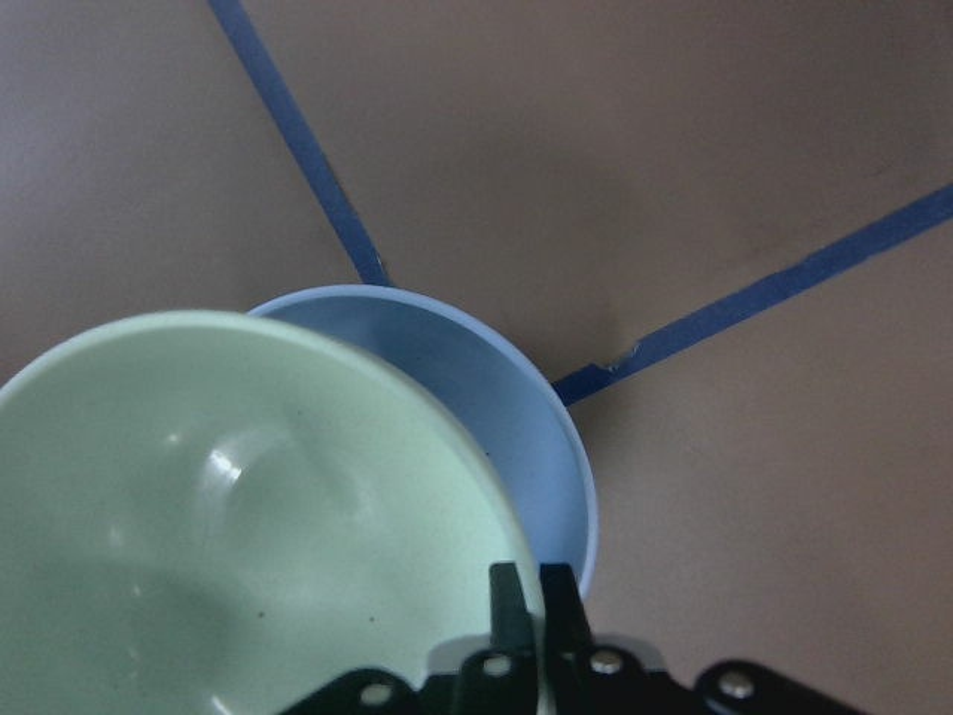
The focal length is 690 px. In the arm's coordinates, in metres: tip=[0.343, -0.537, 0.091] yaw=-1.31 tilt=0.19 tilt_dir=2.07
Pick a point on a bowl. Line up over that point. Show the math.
Bowl: pixel (246, 514)
Where the gripper would land: (562, 482)
Offset right in the picture ~ -0.077 m
Offset up in the picture ~ 0.015 m, ignoring height (the point only appears below the landing spot because of the viewpoint)
Picture right, in the arm's axes = (cos(yaw), sin(yaw)) = (cos(-1.31), sin(-1.31)) = (0.258, -0.966)
Picture up, in the arm's axes = (-sin(yaw), cos(yaw)) = (0.966, 0.258)
Move = offset right * picture right + offset up * picture up = -0.077 * (0.258, -0.966) + 0.015 * (0.966, 0.258) = (-0.005, 0.078) m
Goal = tip + move = (0.343, -0.537) + (-0.005, 0.078) = (0.338, -0.459) m
Distance to move = sqrt((-0.005)**2 + 0.078**2) = 0.078 m
Lined up to begin with (within 0.02 m)? 0.078 >= 0.02, so no
